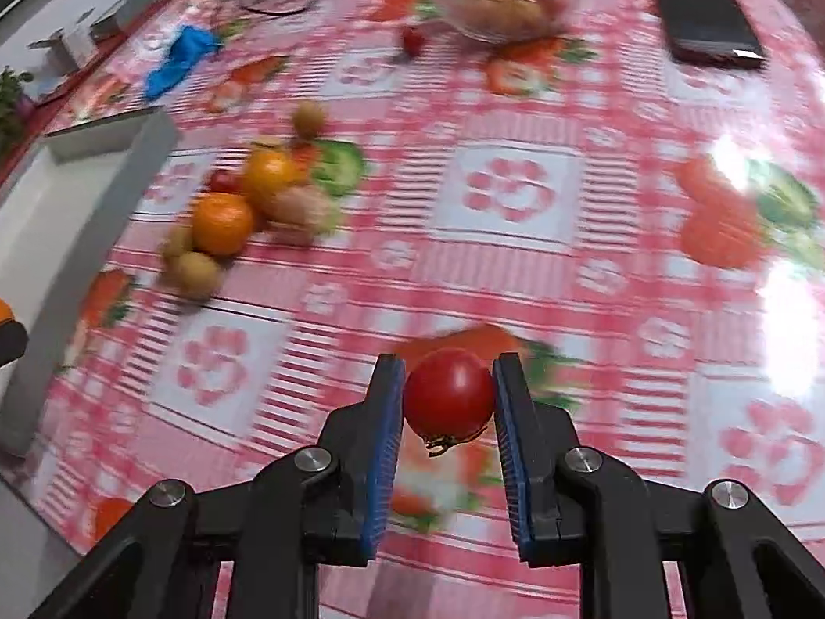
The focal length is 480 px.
<question>A point further along the ray from the small red tomato @ 450,391 past the phone lies on which side of the phone, left or right?</question>
<answer>Right.</answer>
<question>Which side of the small red tomato @ 450,391 is the midpoint between the phone and the small red tomato @ 450,391, left or right?</question>
<answer>Right.</answer>
<question>Pulled directly away from the camera, would the phone lead the way ahead of the small red tomato @ 450,391?</question>
<answer>Yes.</answer>
<question>If a depth image from this camera shows near things brighter, would the phone appear darker than the small red tomato @ 450,391?</question>
<answer>Yes.</answer>
